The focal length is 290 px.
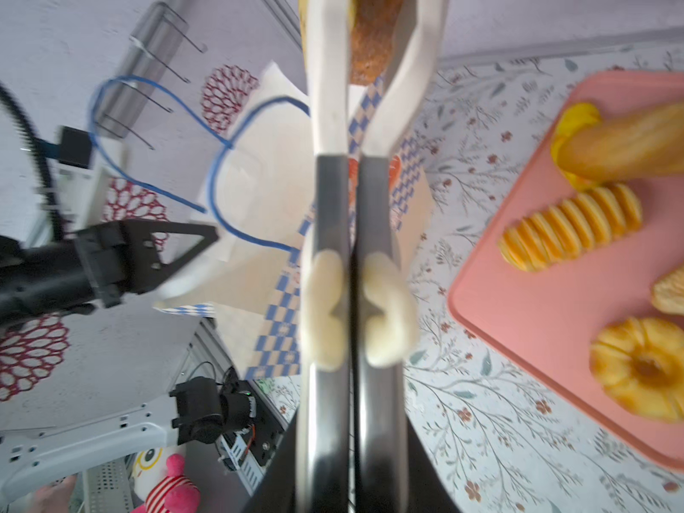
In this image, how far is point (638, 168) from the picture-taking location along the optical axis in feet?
0.93

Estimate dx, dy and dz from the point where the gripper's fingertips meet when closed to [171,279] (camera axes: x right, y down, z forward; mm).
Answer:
(-177, -27, 206)

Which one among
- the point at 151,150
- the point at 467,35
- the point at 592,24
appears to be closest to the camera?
the point at 592,24

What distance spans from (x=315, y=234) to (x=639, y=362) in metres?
0.36

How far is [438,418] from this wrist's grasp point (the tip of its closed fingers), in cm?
34.5

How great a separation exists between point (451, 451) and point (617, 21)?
61.0 centimetres

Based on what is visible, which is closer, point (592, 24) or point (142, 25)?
point (592, 24)

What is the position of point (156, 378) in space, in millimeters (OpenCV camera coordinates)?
(-480, 295, 767)

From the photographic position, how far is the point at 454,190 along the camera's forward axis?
466 millimetres

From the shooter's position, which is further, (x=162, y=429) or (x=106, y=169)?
(x=162, y=429)

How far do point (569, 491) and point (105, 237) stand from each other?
49.4 cm

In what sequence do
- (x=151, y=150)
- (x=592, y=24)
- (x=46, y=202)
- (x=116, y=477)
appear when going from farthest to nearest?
1. (x=116, y=477)
2. (x=151, y=150)
3. (x=592, y=24)
4. (x=46, y=202)

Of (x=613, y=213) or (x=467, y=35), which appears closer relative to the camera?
(x=613, y=213)

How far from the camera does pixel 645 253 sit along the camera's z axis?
0.30 metres

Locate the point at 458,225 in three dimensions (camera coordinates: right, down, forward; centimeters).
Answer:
(18.4, -4.5, 44.2)

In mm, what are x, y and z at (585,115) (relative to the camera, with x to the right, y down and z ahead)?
(312, -169, 350)

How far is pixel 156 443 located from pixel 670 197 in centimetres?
73.3

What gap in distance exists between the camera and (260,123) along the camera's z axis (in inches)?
12.35

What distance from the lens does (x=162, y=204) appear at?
2.161 feet

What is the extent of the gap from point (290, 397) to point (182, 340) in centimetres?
41.2

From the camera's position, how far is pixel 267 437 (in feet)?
1.73

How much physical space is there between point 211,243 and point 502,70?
0.54m

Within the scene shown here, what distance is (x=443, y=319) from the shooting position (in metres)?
0.41

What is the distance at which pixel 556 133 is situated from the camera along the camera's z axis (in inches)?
14.63

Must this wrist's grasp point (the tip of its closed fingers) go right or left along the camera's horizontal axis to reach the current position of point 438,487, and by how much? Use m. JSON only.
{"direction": "right", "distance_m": 0.016}

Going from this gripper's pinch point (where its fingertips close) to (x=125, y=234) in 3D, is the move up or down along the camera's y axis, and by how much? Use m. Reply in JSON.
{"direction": "up", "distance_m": 0.067}

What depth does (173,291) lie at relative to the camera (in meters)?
0.31
